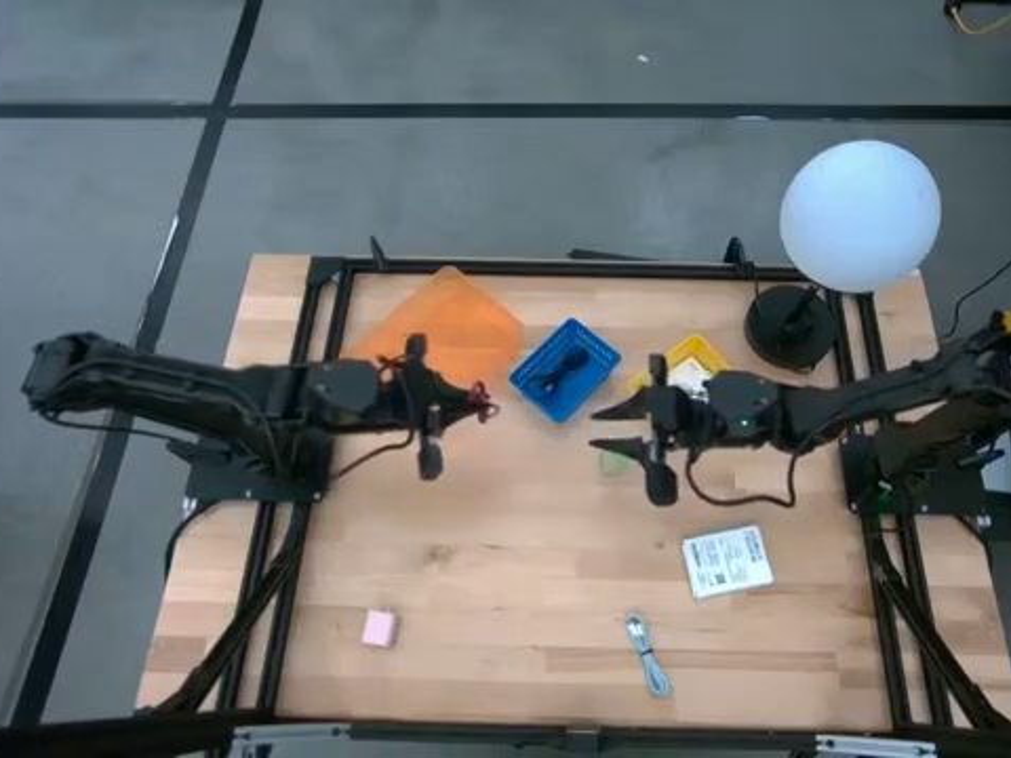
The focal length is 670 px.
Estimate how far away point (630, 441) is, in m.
0.834
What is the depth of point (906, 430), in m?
0.898
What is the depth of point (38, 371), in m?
0.745
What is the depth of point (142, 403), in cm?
81.5
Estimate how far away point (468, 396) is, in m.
0.862
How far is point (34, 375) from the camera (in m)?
0.744
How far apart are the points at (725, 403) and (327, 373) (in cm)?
43.3
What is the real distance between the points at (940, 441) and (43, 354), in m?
1.068
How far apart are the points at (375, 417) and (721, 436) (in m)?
0.414
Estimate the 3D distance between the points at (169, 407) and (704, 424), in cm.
66.4
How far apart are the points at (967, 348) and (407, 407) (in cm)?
60.8
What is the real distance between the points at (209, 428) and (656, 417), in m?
0.574
